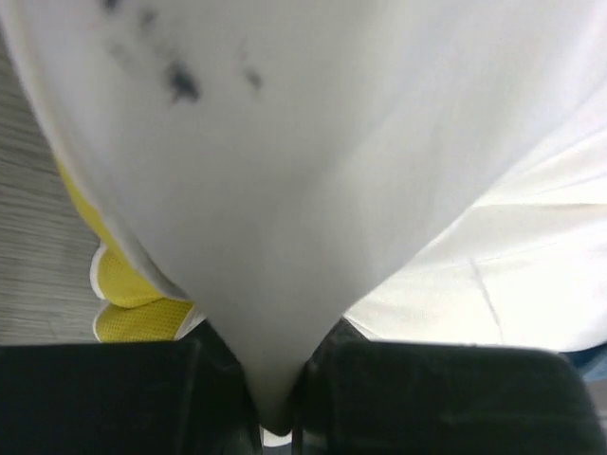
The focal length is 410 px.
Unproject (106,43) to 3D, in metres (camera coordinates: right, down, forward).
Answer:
(-0.064, -0.060, 0.129)

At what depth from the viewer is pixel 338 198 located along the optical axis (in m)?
0.162

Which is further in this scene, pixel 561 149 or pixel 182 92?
pixel 561 149

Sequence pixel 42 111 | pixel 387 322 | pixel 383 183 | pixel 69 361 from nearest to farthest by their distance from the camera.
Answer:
pixel 69 361 → pixel 42 111 → pixel 383 183 → pixel 387 322

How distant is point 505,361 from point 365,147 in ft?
0.462

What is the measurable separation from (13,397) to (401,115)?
16.8 cm

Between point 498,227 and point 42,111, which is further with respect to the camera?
point 498,227

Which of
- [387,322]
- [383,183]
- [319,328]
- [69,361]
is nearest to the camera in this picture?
[69,361]

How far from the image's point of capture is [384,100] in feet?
0.549

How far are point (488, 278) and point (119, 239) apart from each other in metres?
0.196

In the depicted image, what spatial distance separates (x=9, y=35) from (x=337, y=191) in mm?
120

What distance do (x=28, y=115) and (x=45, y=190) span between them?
2.8 centimetres

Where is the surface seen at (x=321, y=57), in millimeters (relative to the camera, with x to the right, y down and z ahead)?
(6, -63, 153)

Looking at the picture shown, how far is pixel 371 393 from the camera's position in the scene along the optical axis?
0.032 m

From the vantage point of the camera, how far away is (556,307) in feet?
0.898

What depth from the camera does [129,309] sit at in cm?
14.7

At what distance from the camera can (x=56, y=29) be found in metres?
0.123

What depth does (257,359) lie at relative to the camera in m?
0.069

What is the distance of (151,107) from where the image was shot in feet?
0.462

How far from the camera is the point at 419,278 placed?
0.702 feet

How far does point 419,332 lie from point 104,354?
21.0 centimetres

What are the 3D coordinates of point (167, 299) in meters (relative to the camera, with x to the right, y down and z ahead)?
(-0.048, 0.025, 0.140)
